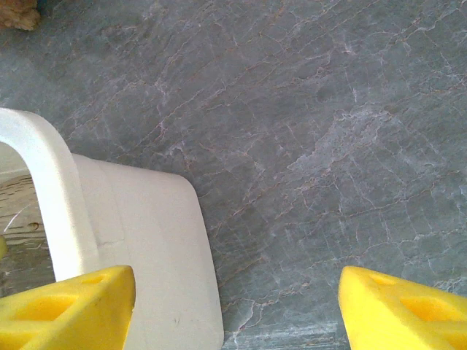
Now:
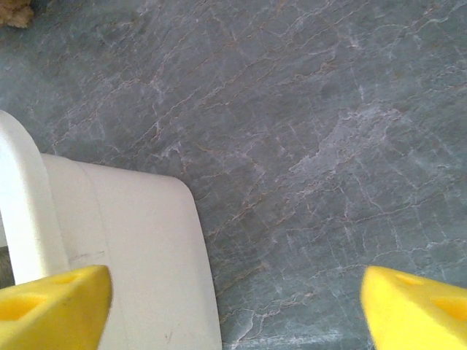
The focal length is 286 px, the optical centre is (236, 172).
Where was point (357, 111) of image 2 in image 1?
[350, 112]
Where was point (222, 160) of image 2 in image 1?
[223, 159]
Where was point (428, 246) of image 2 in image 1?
[416, 238]
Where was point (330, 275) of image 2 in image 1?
[325, 266]
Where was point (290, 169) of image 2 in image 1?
[288, 167]
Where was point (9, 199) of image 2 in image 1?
[45, 192]
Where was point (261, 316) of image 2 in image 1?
[261, 305]
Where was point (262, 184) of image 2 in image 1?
[261, 181]
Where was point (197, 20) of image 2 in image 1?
[199, 24]
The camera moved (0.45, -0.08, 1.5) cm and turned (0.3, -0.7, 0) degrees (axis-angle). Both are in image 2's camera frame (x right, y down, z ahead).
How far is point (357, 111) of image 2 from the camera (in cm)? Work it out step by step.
Match in image 1: (350, 112)
Lens distortion: small
With the camera's turn undone = (350, 112) rotated by (-0.3, 0.7, 0) degrees = (354, 113)
Parallax in x = 354 - 357 = -3 px, too small to triangulate
Depth ≈ 23.0 cm
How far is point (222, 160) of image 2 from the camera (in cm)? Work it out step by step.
Match in image 1: (223, 159)
Lens distortion: small
With the camera's turn undone = (223, 159) rotated by (-0.3, 0.7, 0) degrees = (227, 161)
Parallax in x = 227 - 222 = 5 px, too small to triangulate
Depth ≈ 26.4 cm
